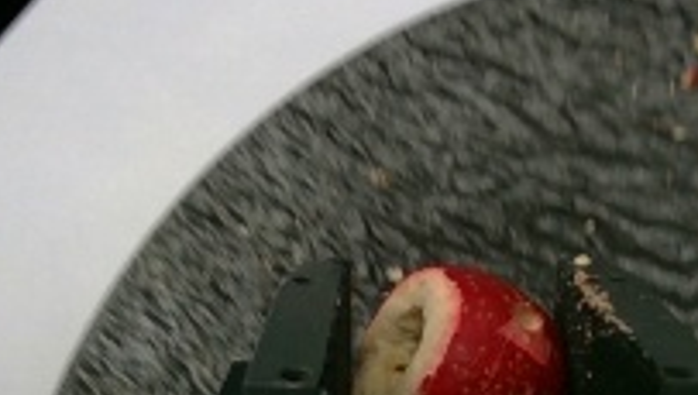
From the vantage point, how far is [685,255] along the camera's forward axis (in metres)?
0.13

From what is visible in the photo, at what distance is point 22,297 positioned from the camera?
0.27 m

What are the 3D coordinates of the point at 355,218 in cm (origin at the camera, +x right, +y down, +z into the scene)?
(0.2, 0.5, 17.9)

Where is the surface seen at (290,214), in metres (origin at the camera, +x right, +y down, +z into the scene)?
(-0.014, 0.005, 0.189)

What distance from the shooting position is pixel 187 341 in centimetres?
18.1

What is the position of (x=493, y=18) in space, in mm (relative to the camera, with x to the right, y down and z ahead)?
(35, -42, 183)

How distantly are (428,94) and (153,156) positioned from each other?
0.13 meters

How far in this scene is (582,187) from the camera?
0.15 m

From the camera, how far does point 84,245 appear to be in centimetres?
26.8

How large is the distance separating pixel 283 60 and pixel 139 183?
6.8 centimetres

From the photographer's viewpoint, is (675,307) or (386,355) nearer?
(386,355)

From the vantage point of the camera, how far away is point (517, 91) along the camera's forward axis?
0.560 ft

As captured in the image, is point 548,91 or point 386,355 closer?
point 386,355

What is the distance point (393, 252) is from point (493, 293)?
0.250ft

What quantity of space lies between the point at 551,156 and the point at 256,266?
76 millimetres

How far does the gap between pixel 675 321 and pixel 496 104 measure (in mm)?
98

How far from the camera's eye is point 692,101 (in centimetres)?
14.2

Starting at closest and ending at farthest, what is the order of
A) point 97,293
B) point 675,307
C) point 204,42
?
point 675,307, point 97,293, point 204,42

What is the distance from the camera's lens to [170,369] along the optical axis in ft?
0.58

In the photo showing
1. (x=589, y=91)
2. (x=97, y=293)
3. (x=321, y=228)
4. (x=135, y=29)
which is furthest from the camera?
(x=135, y=29)

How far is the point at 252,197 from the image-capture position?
0.20m

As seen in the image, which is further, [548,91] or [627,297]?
[548,91]

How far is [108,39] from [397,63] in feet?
0.74
